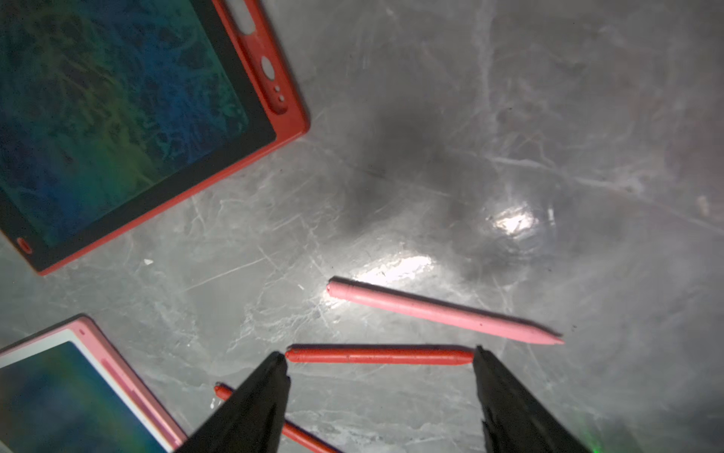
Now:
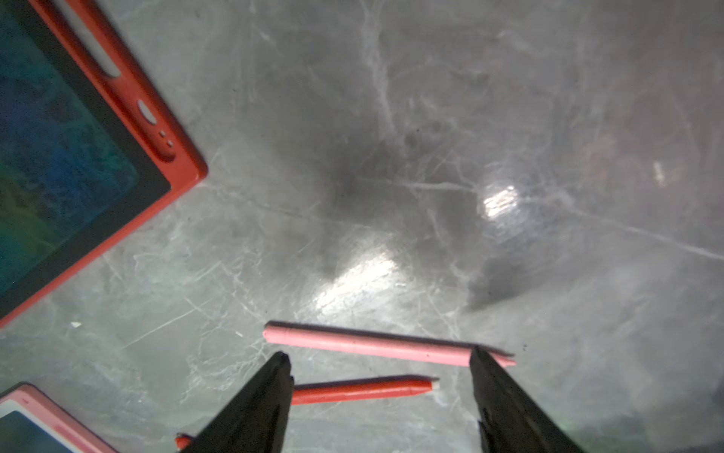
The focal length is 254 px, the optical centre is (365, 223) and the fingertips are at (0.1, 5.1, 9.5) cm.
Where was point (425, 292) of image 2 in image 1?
[488, 263]
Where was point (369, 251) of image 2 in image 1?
[442, 218]
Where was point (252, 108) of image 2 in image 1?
[363, 74]
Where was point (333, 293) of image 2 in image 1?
[400, 256]
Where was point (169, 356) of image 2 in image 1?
[228, 302]
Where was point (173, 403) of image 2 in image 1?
[220, 350]
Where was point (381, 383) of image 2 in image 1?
[427, 351]
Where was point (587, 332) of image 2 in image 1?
[637, 319]
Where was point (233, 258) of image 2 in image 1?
[312, 212]
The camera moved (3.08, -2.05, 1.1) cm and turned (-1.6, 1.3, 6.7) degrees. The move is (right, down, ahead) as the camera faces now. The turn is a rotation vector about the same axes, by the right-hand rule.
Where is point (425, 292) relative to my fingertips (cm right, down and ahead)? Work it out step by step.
Match in image 1: (488, 263)
Lens distortion: small
With the camera's turn undone = (488, 263) rotated by (1.6, -1.3, -6.7) degrees = (484, 241)
Disparity in x = 484 - 425 = 59 px
Pixels from centre = 484 - 365 = 119 px
Depth = (focal length * move right - pixels from centre * move ahead) / disparity = (254 * 3.08 - 119 * 1.1) / 59 = (782.32 - 130.9) / 59 = 651.42 / 59 = 11.0 cm
Right of the camera ≈ 2.6 cm
Down from the camera ≈ 2.8 cm
Offset = (right, down, depth) - fingertips = (2.6, 2.8, 11.0) - (0.1, 5.1, 9.5) = (2.5, -2.3, 1.5) cm
Is that point where the fingertips would close? no
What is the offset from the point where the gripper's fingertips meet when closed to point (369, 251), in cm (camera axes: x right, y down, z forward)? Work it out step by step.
Match in image 1: (442, 218)
Lens distortion: small
With the camera's turn undone = (442, 218) rotated by (1.6, -1.3, -6.7) degrees = (434, 202)
Disparity in x = 434 - 369 = 65 px
Pixels from centre = 434 - 365 = 69 px
Depth = (focal length * move right - pixels from centre * move ahead) / disparity = (254 * 3.08 - 69 * 1.1) / 65 = (782.32 - 75.9) / 65 = 706.42 / 65 = 10.9 cm
Right of the camera = (x - centre x) * depth / focal length = (369 - 365) * 10.9 / 254 = 0.2 cm
Down from the camera = (y - centre y) * depth / focal length = (251 - 223) * 10.9 / 254 = 1.2 cm
Offset = (right, down, depth) - fingertips = (0.2, 1.2, 10.9) - (0.1, 5.1, 9.5) = (0.1, -3.9, 1.4) cm
Is that point where the fingertips would close? no
